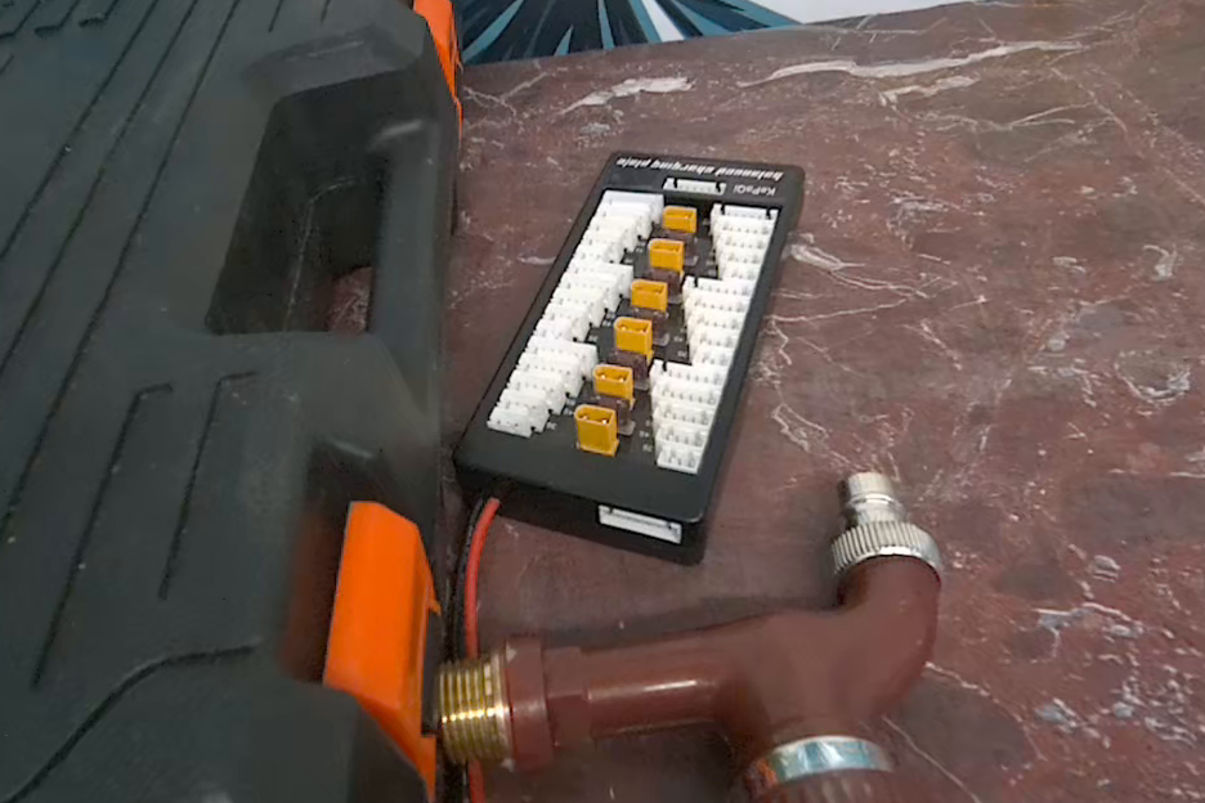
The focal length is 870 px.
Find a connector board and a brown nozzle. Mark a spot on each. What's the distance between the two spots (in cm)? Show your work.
Connector board: at (605, 417), depth ≈ 22.7 cm
Brown nozzle: at (794, 681), depth ≈ 16.7 cm
Offset across the image ≈ 5.5 cm
Depth offset = 22.7 − 16.7 = 6.0 cm
Total distance = √(offset across the image² + depth offset²) = √(5.5² + 6.0²) = 8.1 cm
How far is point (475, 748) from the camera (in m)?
0.176
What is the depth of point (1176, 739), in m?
0.174
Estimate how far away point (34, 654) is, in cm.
13.4
